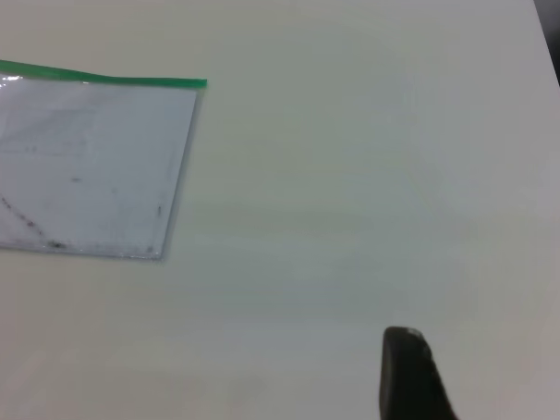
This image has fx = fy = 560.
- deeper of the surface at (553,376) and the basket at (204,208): basket not visible
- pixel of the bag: (89,163)
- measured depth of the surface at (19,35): 68.8 centimetres
